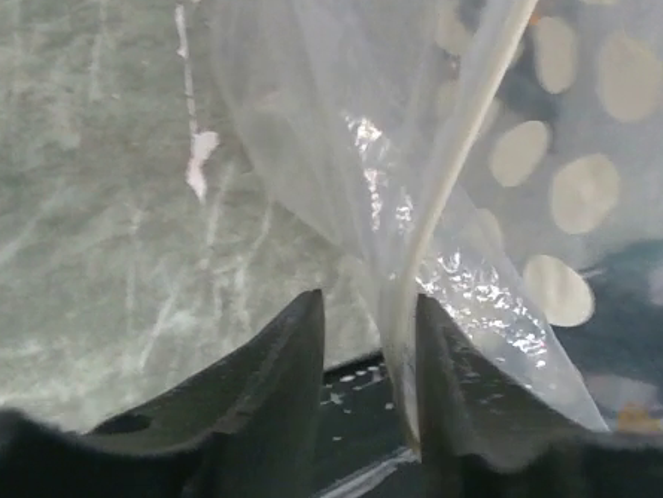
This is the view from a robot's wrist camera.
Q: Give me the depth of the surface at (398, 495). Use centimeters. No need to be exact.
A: 40 cm
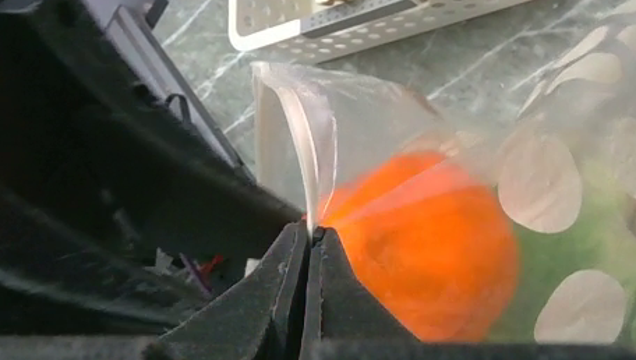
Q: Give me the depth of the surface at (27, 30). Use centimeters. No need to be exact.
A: 16 cm
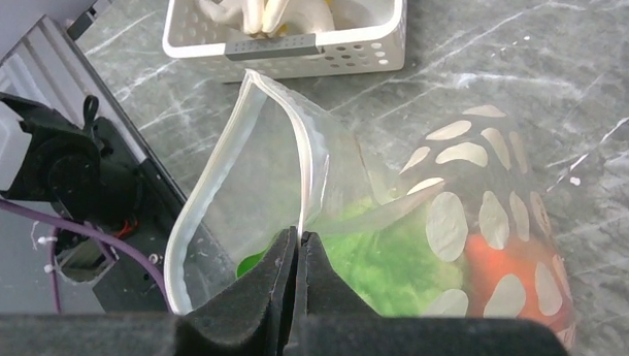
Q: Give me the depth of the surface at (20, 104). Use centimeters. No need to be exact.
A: 35 cm
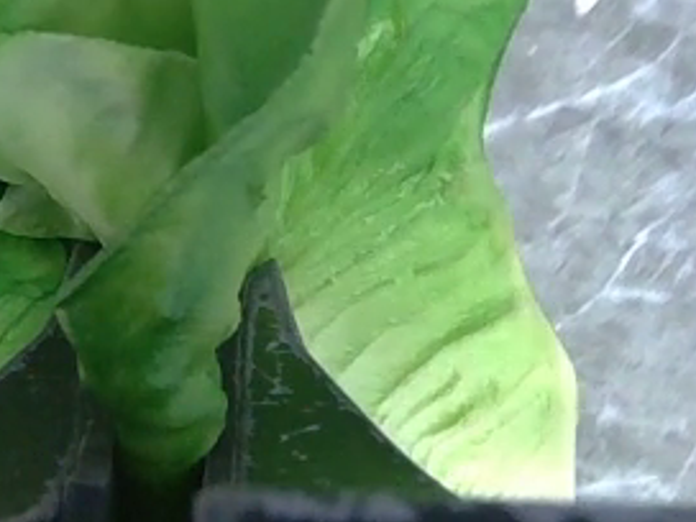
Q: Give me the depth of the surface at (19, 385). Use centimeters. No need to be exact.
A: 9 cm
